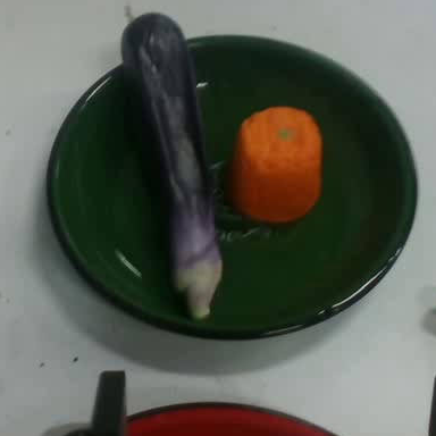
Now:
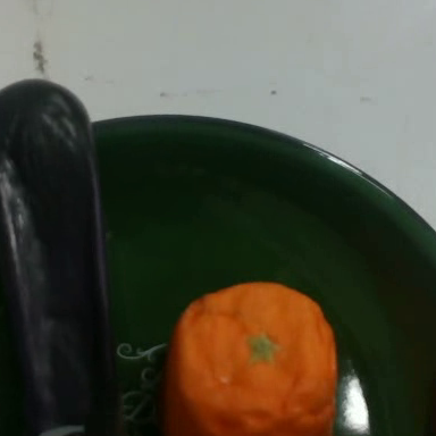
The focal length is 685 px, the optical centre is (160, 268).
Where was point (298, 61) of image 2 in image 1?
[286, 13]
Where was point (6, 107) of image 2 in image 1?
[142, 26]
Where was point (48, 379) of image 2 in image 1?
[176, 157]
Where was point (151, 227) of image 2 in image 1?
[211, 101]
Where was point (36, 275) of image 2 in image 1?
[166, 107]
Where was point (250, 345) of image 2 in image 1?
[278, 132]
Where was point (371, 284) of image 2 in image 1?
[336, 119]
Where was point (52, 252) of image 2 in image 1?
[173, 96]
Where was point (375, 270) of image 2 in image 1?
[338, 111]
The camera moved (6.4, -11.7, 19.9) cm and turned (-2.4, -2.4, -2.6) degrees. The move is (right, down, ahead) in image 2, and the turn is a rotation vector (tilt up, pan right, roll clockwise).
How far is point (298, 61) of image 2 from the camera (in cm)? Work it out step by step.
In image 1: (286, 13)
Lens distortion: small
Corrected for the turn = (286, 13) rotated by (2.4, 2.4, 2.6) degrees = (331, -16)
Disparity in y = -16 - 61 = -77 px
Pixels from centre = -16 - 268 = -284 px
Depth = (focal length * move down - pixels from centre * move ahead) / disparity = (685 * (-11.7) - (-284) * 19.9) / (-77) = (-8014.5 - (-5651.6)) / (-77) = -2362.9 / (-77) = 30.7 cm
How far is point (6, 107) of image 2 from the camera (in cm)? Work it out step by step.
In image 1: (142, 26)
Lens distortion: small
Corrected for the turn = (142, 26) rotated by (2.4, 2.4, 2.6) degrees = (182, -7)
Disparity in x = 182 - 6 = 176 px
Pixels from centre = 182 - 160 = 22 px
Depth = (focal length * move right - pixels from centre * move ahead) / disparity = (685 * 6.4 - 22 * 19.9) / 176 = (4384 - 437.8) / 176 = 3946.2 / 176 = 22.4 cm
